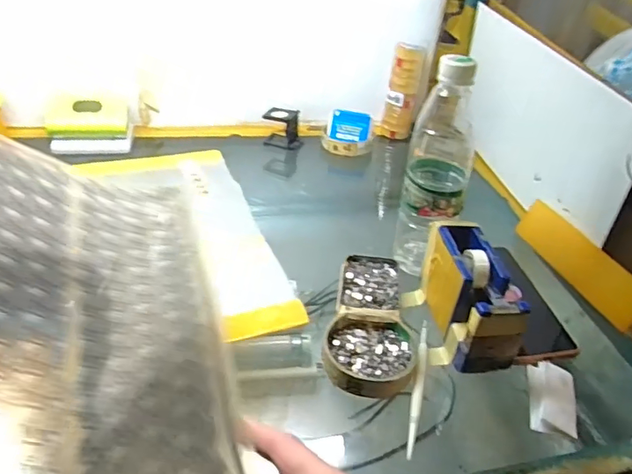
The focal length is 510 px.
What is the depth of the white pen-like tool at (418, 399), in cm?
42.5
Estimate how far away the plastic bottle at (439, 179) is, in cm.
50.7
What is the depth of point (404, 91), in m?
0.783
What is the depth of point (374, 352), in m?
0.428
